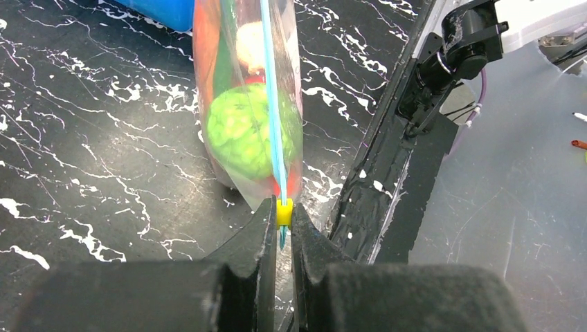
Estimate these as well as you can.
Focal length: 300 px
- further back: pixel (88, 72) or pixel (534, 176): pixel (534, 176)
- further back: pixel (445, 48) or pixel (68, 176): pixel (445, 48)
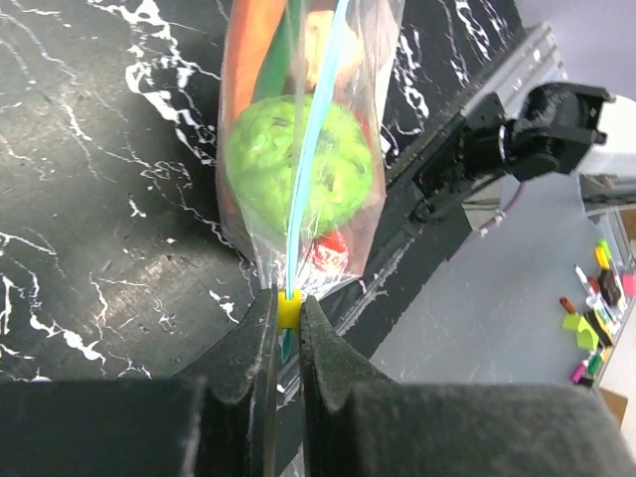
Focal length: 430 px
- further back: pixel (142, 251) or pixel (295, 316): pixel (142, 251)
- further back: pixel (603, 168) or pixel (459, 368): pixel (459, 368)
